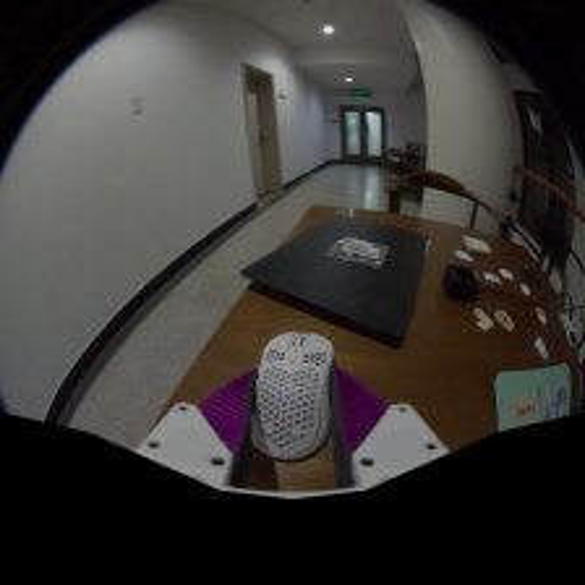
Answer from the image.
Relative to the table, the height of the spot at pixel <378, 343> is 0 cm.
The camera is 19 cm above the table.
